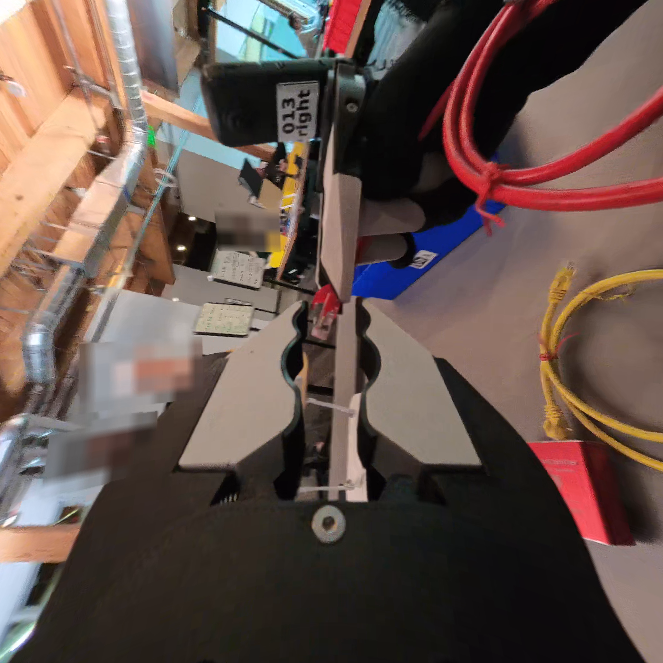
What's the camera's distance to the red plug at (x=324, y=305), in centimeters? 14.4
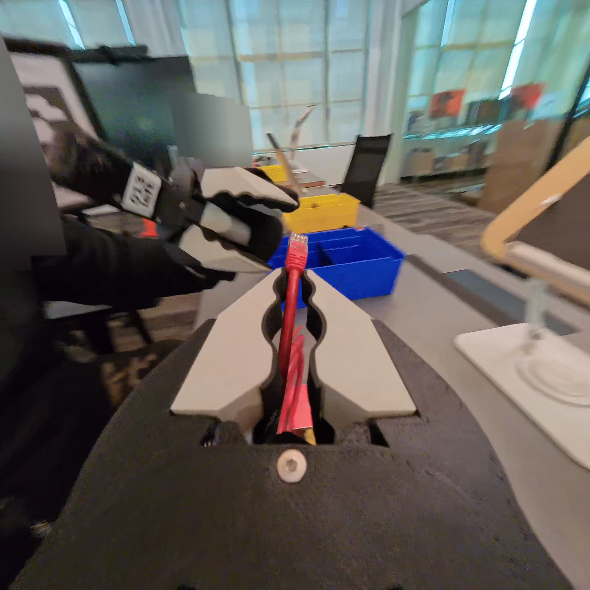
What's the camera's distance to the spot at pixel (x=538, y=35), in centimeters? 402.5
